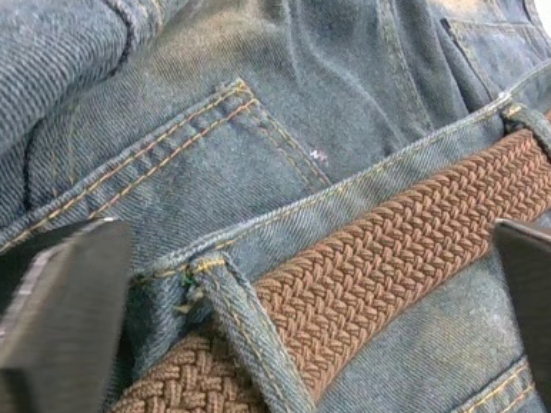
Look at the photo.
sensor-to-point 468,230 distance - 172 mm.
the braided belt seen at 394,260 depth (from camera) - 150 mm.
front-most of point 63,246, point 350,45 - Point 63,246.
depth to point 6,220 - 101 mm.
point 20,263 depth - 71 mm.
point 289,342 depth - 119 mm.
